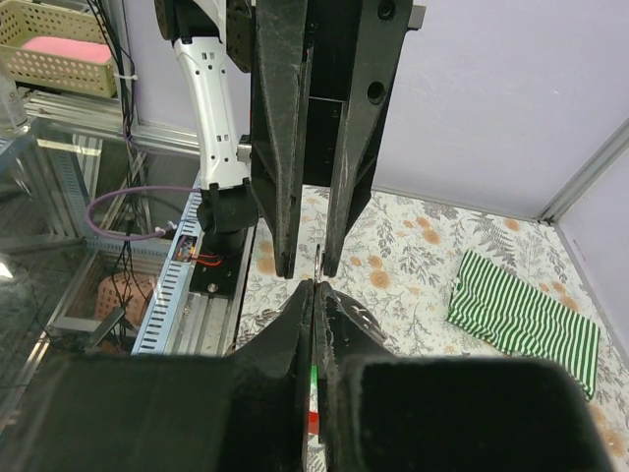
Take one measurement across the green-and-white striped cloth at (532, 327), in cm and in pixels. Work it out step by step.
Physical size ≈ 26.7 cm
Edge pixels: (457, 284), (596, 363)
Size in the image = √((596 − 457)² + (363 − 284)²) = 160 px
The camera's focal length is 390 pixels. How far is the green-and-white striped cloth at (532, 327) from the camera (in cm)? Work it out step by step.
Distance = focal length × physical size / size in the image = 390 × 26.7 / 160 = 65.1 cm
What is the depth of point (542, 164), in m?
0.87
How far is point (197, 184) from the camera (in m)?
0.74
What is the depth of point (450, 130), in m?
0.82
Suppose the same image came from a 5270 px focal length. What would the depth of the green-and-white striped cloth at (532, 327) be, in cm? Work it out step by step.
Distance = focal length × physical size / size in the image = 5270 × 26.7 / 160 = 879.4 cm
